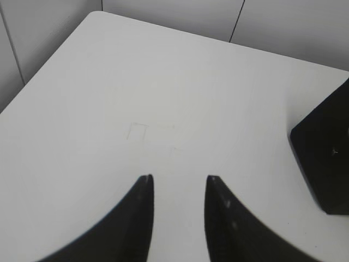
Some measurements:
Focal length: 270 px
the bag at pixel (324, 158) distance to camera - 37.3 centimeters
the spot at (178, 15) range from camera - 63.7 centimeters
straight-line distance the spot at (291, 53) to the bag at pixel (324, 158) - 38.6 centimeters
